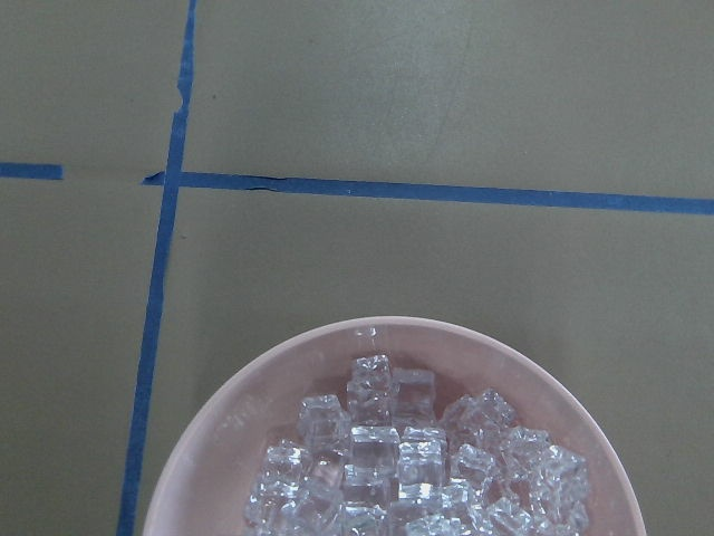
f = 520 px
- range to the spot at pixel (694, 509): 30.0cm
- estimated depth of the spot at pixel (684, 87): 34.2cm
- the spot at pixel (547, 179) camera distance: 33.2cm
